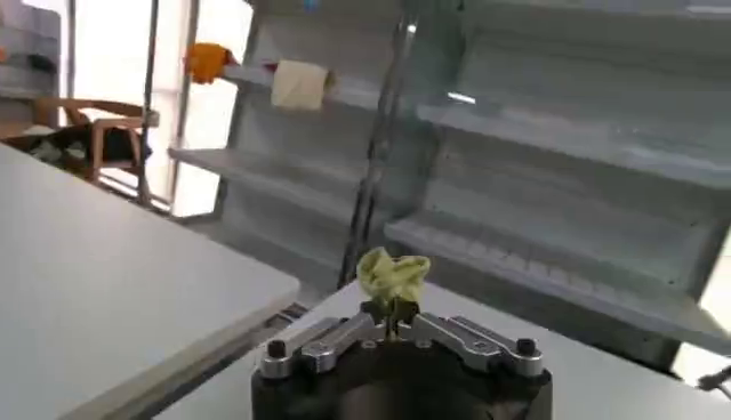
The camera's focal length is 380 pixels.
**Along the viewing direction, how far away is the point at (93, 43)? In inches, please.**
It's 97.7 in away.

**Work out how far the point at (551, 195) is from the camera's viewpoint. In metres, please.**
Maybe 1.276 m.

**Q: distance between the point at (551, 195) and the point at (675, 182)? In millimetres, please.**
approx 345 mm

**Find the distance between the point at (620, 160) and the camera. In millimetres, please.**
Estimated at 901 mm.

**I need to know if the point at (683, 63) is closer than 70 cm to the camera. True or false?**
false

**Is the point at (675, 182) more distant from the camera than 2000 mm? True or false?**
false

